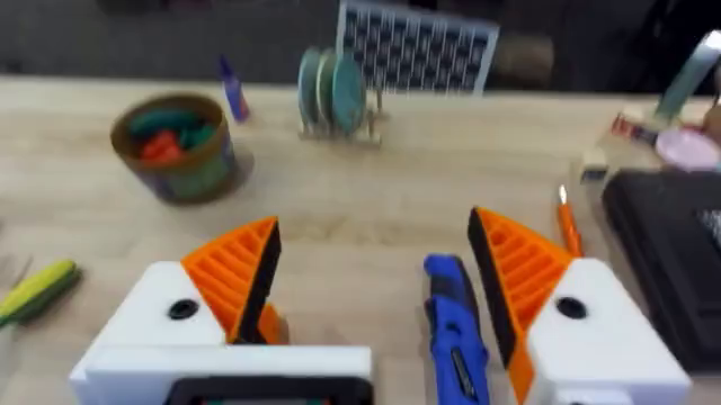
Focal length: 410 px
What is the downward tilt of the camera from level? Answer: about 52°
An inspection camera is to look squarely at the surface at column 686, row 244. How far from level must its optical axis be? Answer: about 88°
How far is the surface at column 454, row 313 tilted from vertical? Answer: about 82°
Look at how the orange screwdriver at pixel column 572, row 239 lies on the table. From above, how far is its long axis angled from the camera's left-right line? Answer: about 83°
